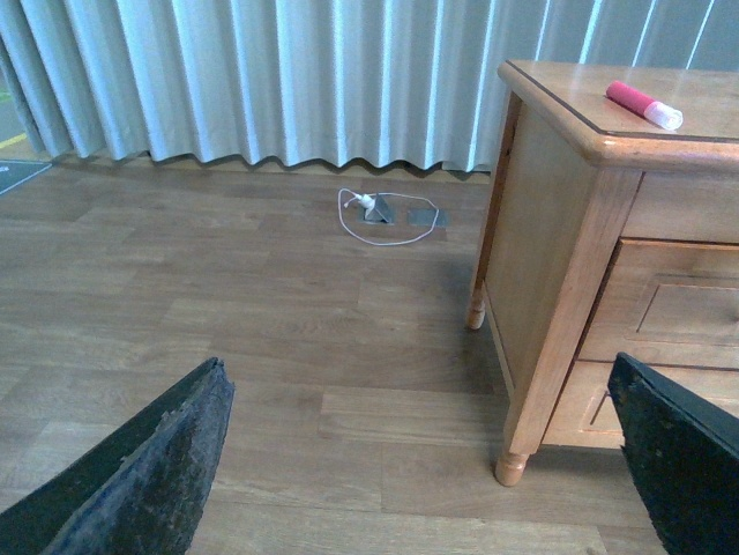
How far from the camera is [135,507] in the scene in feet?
0.217

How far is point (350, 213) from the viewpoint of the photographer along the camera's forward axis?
4.780 ft

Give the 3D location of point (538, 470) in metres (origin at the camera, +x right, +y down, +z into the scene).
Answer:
(0.256, 0.281, 0.693)

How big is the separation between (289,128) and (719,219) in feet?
4.725

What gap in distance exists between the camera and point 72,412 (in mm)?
771

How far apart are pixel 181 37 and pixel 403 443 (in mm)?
1451

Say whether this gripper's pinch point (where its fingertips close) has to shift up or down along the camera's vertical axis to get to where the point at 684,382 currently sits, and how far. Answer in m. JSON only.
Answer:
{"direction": "down", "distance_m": 0.093}

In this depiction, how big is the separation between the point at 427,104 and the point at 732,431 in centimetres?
162.9

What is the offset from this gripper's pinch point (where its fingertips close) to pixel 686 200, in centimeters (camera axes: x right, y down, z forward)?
(26.7, -9.1, 29.7)

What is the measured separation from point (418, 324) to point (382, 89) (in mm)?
918

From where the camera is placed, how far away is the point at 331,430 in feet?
2.468

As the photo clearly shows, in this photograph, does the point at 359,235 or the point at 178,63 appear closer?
the point at 359,235

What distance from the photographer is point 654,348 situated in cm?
49.5

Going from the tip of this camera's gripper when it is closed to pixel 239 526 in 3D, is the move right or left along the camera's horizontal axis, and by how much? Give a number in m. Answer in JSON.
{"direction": "left", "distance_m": 0.184}

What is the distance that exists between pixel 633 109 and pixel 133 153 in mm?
1822

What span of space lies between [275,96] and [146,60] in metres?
0.447

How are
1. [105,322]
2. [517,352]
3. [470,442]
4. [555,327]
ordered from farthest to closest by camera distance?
[105,322]
[470,442]
[517,352]
[555,327]

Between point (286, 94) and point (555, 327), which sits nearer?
point (555, 327)

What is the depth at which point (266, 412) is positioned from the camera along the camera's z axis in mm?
782

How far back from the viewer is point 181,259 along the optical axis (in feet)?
3.916

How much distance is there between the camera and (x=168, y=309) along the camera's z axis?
1.017 meters

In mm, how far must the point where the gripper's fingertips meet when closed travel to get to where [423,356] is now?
824

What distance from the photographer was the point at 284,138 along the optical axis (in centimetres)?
164.1

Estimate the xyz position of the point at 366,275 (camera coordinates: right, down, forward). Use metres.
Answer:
(-0.007, -0.021, 1.156)

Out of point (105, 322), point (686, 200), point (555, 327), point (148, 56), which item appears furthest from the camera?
point (148, 56)

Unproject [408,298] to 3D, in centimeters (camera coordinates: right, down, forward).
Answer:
(9.0, 3.4, 107.4)

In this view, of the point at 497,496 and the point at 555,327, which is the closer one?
the point at 555,327
